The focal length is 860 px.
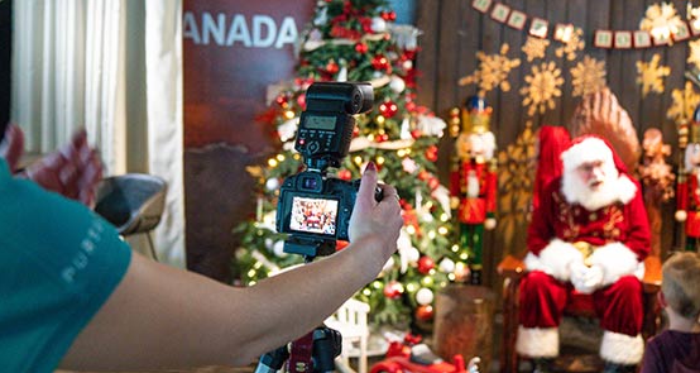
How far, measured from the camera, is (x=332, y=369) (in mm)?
2041

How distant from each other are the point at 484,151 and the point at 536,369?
1.37 meters

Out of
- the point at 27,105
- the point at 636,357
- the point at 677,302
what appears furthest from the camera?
the point at 27,105

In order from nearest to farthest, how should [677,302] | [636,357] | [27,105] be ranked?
[677,302] < [636,357] < [27,105]

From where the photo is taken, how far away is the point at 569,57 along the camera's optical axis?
17.1 feet

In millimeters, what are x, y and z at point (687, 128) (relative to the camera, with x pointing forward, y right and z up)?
(5063, 2018, 346)

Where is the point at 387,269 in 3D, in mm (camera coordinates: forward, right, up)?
(4448, 192, -428)

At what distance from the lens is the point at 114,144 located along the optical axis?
487cm

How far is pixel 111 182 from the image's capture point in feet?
14.9

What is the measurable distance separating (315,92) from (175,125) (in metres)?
3.26

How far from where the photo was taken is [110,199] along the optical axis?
14.8 feet

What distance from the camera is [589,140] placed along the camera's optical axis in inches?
171

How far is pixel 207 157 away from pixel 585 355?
2505 millimetres

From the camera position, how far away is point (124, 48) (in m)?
4.97

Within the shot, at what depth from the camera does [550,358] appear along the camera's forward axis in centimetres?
409

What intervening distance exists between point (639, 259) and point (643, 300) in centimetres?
24

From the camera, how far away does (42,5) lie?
15.9 ft

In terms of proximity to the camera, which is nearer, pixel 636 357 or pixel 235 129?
pixel 636 357

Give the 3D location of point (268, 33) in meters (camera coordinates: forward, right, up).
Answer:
(5.29, -0.50, 0.94)

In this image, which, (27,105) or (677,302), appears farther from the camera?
(27,105)

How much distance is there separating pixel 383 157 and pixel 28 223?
3.90 m

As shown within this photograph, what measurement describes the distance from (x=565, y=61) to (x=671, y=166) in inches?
35.4
